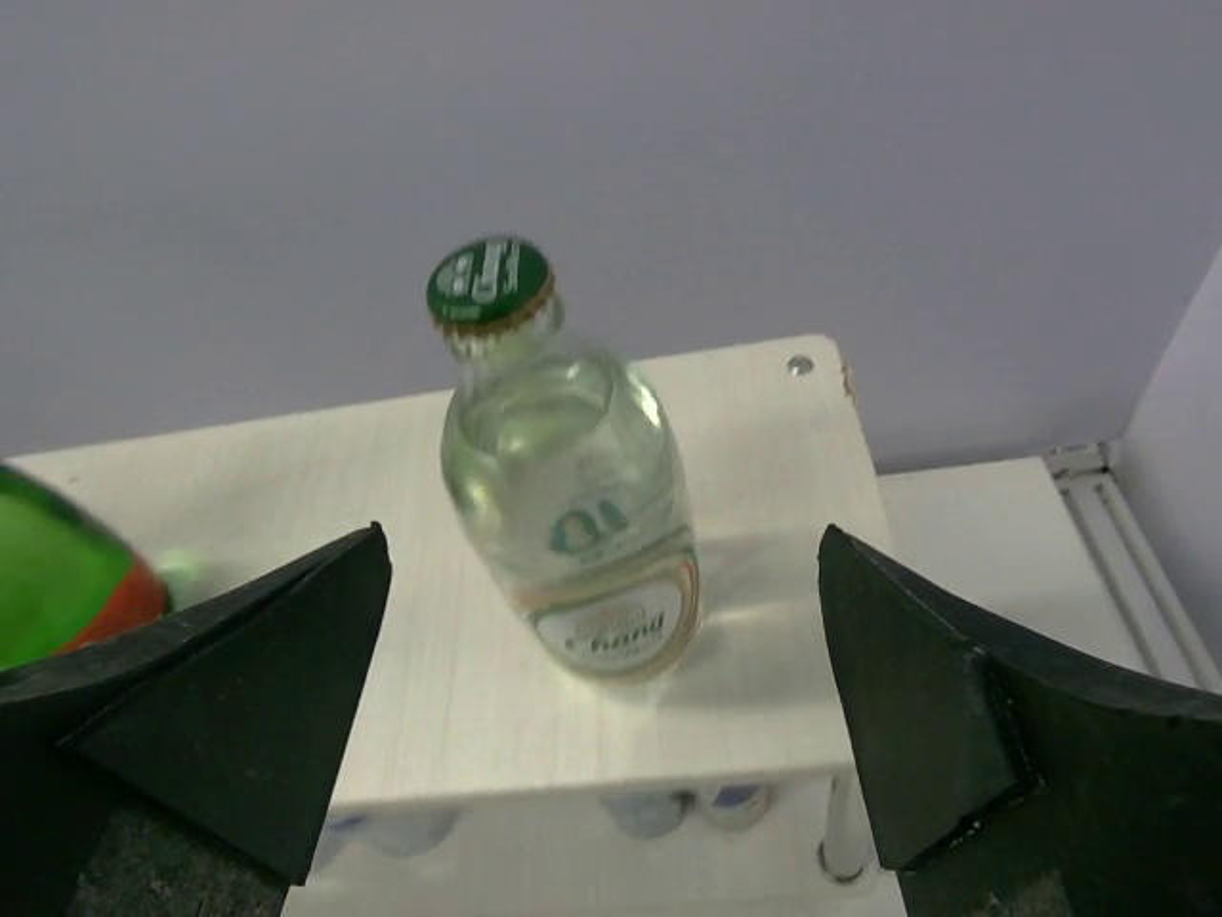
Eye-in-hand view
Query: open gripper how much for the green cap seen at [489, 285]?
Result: 0.027 meters
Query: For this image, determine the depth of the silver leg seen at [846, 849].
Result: 0.406 meters
